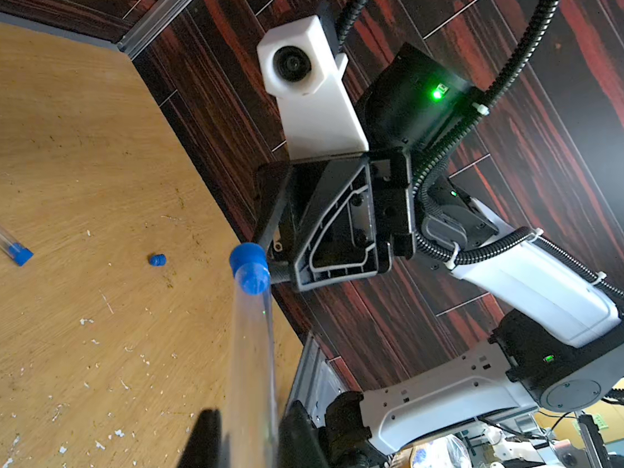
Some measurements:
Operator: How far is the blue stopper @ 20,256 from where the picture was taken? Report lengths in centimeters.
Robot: The depth is 32.9 cm.
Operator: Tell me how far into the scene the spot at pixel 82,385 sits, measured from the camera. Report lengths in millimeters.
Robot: That's 343 mm.
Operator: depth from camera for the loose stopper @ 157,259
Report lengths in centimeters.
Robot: I'd say 51.9 cm.
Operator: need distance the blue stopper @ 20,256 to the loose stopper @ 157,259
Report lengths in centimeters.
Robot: It's about 20.0 cm.
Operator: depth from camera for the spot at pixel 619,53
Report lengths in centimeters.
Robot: Its depth is about 66.1 cm.
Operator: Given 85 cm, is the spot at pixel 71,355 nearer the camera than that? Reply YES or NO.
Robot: YES
